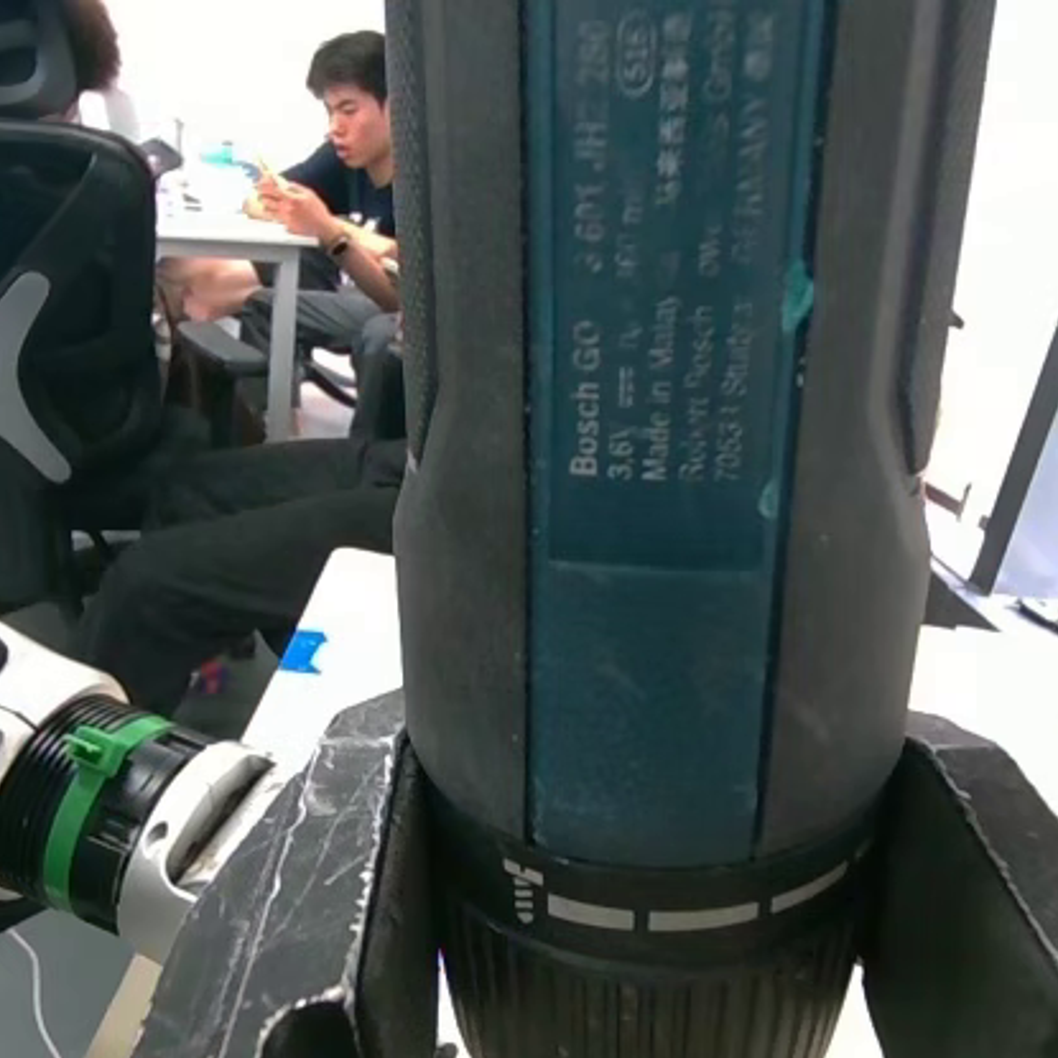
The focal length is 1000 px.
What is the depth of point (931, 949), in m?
0.072
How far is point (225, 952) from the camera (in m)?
0.060
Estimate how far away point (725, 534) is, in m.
0.060
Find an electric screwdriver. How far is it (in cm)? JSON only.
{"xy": [684, 215], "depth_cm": 5.5}
